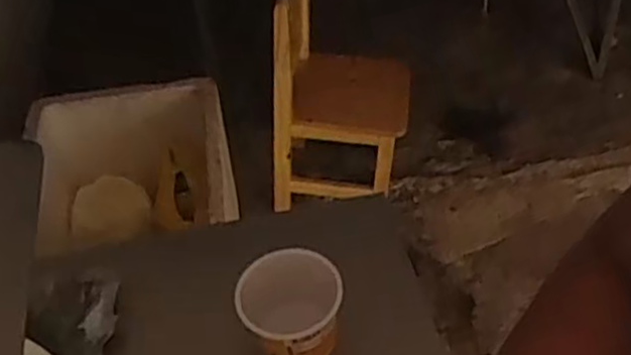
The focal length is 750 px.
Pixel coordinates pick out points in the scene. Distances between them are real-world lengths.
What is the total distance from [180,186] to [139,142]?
13.3cm

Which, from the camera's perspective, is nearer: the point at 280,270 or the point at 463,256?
the point at 280,270

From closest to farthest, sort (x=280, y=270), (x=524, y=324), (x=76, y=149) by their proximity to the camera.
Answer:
(x=524, y=324) → (x=280, y=270) → (x=76, y=149)

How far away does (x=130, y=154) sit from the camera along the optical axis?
1728 millimetres

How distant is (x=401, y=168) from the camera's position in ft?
6.368

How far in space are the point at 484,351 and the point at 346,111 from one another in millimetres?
596

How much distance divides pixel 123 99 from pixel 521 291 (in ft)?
3.175

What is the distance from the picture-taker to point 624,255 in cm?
40.4

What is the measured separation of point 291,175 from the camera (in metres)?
1.759

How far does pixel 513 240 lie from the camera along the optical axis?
1765mm

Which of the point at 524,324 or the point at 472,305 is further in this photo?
the point at 472,305

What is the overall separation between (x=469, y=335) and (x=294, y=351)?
0.969 metres

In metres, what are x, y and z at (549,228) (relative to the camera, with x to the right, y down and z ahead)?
(0.570, 0.125, 1.794)

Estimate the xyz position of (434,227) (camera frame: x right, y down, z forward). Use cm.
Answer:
(28.7, 12.0, 178.8)

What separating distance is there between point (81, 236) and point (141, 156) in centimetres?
24.8

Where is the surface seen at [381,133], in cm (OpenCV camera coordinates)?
(15.0, -9.9, 169.1)

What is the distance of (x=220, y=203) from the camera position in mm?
1381

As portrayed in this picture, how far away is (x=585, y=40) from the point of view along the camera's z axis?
203.6cm

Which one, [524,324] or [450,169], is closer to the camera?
[524,324]

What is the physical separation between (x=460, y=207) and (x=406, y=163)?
0.618ft

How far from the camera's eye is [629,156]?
6.138ft

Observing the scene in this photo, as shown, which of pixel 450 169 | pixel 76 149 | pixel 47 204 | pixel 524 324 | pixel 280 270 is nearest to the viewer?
pixel 524 324

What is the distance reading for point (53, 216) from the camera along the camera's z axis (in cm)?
155.2
